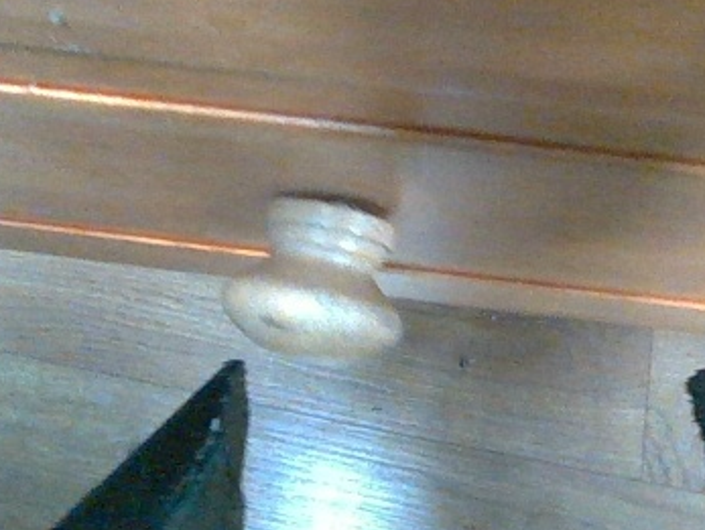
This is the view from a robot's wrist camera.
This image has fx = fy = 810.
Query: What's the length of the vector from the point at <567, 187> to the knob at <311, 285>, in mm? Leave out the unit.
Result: 34
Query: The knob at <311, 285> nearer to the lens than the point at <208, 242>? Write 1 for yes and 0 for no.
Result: 1
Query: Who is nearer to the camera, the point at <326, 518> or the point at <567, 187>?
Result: point at <567, 187>
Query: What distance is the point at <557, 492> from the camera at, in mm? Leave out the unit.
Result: 412
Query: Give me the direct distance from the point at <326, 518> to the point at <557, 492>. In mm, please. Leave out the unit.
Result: 117
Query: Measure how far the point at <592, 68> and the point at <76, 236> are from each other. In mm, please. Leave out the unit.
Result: 110
